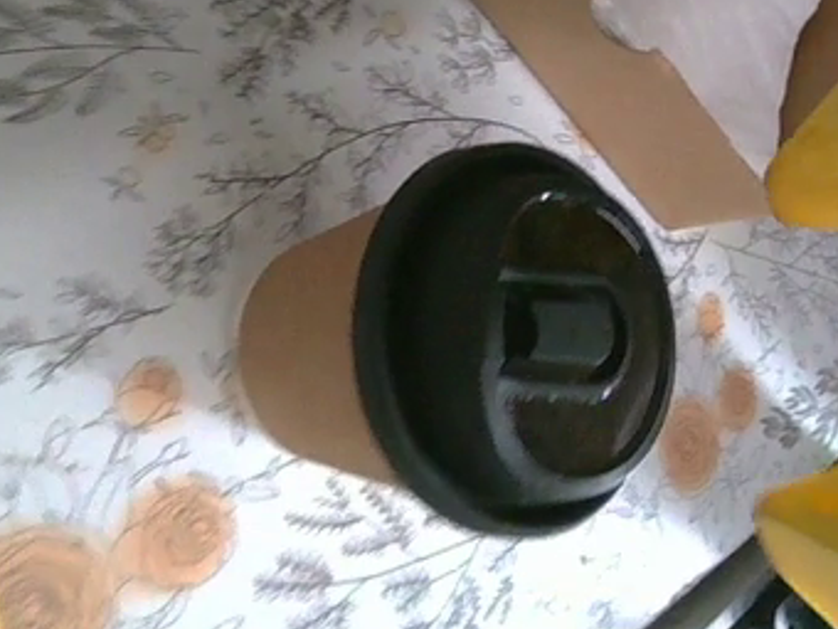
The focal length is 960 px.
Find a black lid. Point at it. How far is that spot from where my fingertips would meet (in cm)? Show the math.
Where the fingertips would meet: at (465, 590), depth ≈ 9.4 cm
Black lid: at (513, 334), depth ≈ 19.7 cm
Ahead = object depth - fingertip depth = 19.7 - 9.4 = 10.3 cm
Right of the fingertips ≈ 1.2 cm
Down from the fingertips ≈ -1.5 cm
Straight-line distance = √(ahead² + right² + down²) = √(10.3² + 1.2² + (-1.5)²) = 10.5 cm
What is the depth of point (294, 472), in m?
0.278
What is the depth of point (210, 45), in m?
0.278
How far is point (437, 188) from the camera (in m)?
0.206
